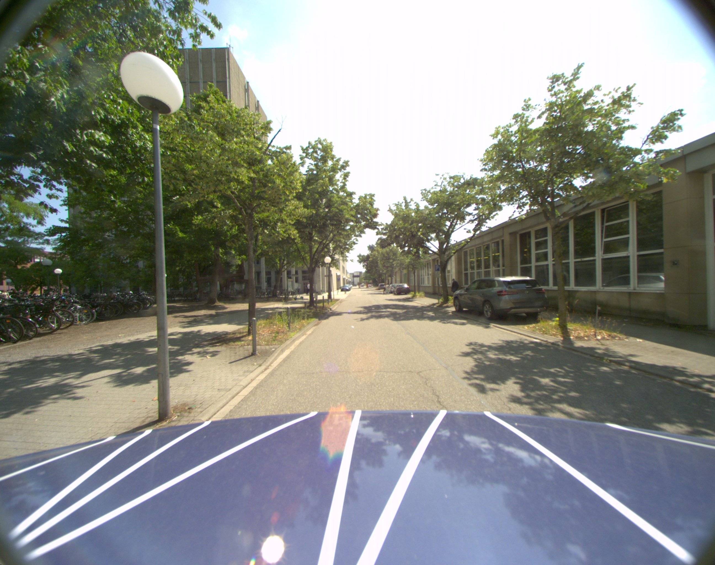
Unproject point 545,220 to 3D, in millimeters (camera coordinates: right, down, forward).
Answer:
(5329, -1838, 7158)

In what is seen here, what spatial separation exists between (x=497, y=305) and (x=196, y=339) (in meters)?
10.1

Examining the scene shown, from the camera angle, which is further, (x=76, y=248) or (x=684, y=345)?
(x=76, y=248)

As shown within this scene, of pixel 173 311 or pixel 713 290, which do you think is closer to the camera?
pixel 713 290

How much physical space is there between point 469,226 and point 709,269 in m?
8.25

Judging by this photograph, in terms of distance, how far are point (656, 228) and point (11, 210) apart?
112ft

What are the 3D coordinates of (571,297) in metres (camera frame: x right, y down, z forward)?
(8.92, 0.51, 10.51)

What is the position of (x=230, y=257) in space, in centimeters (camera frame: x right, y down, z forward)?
(-1062, -229, 2083)

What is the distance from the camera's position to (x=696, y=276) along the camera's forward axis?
6.49m

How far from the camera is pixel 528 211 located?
8.19 meters

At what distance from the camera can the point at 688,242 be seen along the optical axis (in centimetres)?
652

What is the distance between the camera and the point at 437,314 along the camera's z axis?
1316 cm

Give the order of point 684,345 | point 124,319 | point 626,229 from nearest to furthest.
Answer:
point 684,345 → point 626,229 → point 124,319

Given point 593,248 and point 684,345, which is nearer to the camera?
point 684,345

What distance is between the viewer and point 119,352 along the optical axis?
6.13 metres

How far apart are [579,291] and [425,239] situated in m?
8.60

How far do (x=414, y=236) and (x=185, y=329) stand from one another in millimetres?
15059

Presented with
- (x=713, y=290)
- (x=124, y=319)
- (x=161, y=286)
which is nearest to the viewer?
(x=713, y=290)

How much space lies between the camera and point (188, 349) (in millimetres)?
6396

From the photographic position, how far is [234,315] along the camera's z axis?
13.4m

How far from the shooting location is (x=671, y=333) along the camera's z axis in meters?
6.91

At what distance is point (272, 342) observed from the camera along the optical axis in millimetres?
7131

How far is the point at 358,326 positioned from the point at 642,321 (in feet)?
30.2
